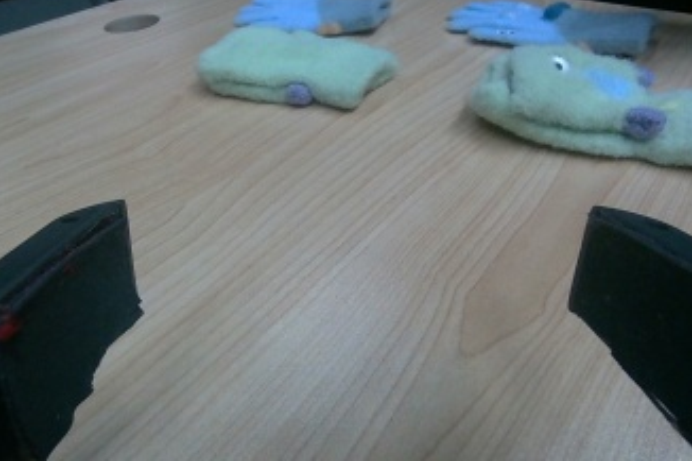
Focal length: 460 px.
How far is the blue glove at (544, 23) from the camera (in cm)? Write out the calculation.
Physical size ≈ 13.1 cm
Edge pixels: (451, 15), (650, 34)
Apparent size = √((650 - 451)² + (34 - 15)²) = 200 px
Distance from the camera = focal length × physical size / apparent size = 460 × 13.1 / 200 = 30.1 cm
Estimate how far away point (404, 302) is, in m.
0.157
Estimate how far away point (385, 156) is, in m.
0.226
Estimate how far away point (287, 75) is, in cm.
26.5
